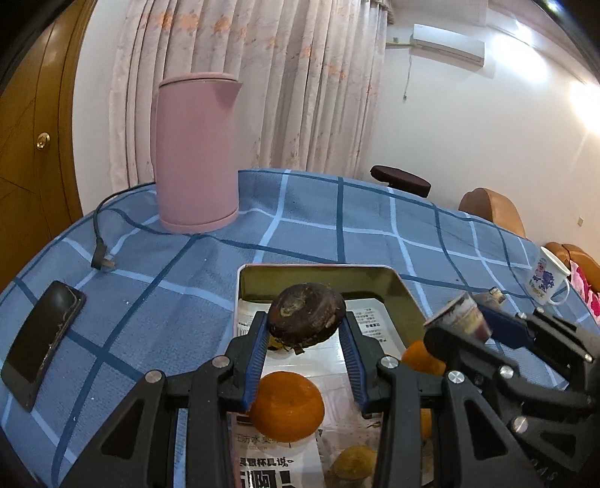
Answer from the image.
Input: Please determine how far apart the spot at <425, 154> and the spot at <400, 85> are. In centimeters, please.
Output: Approx. 84.3 cm.
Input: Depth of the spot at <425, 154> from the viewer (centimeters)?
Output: Approx. 207.7 cm.
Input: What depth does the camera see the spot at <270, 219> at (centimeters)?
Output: Approx. 36.6 cm.
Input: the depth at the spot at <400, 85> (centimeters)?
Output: Approx. 182.8 cm.
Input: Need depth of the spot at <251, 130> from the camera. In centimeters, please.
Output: Approx. 105.3 cm.
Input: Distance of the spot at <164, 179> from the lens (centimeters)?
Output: Approx. 26.6 cm.
